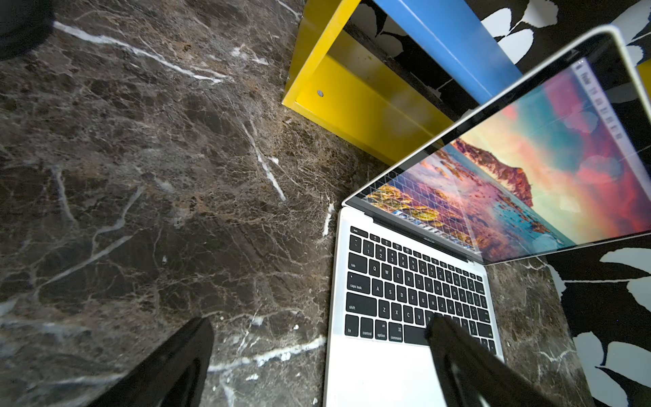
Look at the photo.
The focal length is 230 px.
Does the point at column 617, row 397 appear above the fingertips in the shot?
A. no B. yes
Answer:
A. no
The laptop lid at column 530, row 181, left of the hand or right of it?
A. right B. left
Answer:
A. right
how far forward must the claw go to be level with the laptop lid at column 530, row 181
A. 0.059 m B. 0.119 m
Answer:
B. 0.119 m
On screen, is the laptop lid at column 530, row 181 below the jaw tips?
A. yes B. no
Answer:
B. no
